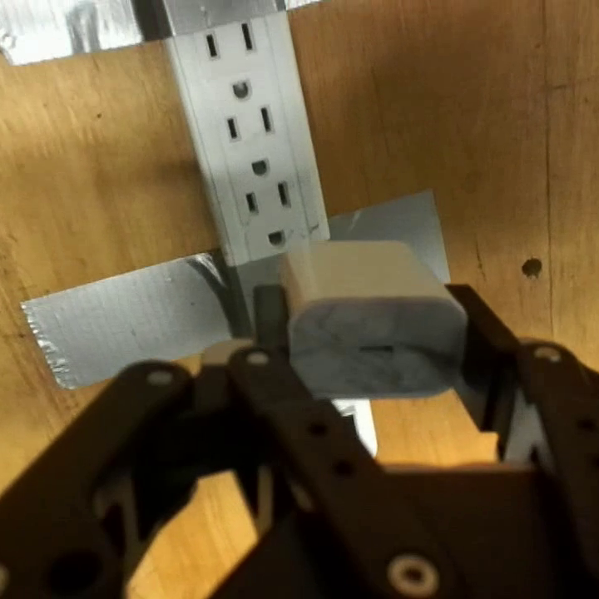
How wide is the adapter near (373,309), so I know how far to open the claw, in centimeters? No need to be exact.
4 cm.
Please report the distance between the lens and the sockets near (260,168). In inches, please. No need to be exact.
9 in.
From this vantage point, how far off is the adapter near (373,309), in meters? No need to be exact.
0.15 m.
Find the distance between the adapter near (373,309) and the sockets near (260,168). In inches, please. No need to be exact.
4 in.
